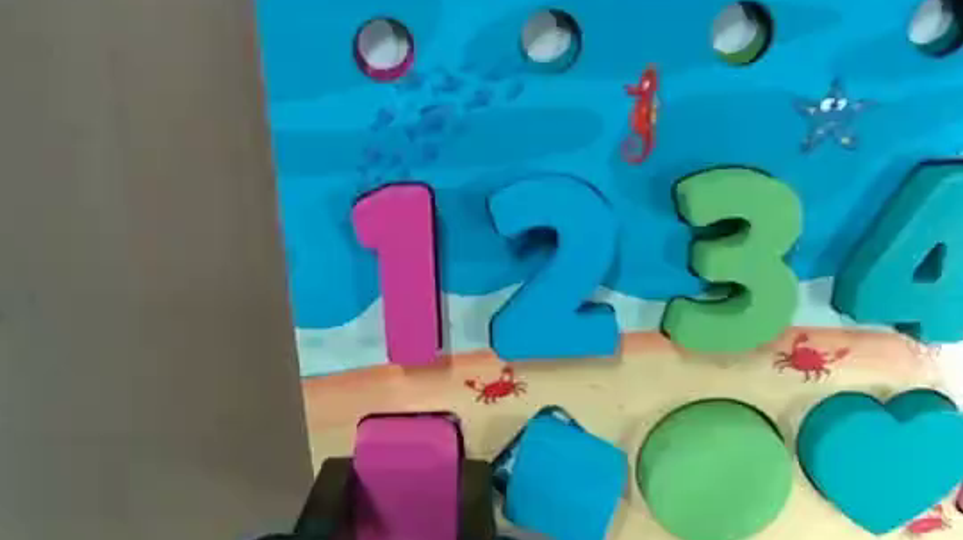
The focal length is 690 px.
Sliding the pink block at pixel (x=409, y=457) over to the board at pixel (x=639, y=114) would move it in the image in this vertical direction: up.
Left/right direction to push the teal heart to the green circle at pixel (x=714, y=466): left.
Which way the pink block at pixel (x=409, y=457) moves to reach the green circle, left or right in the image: right.
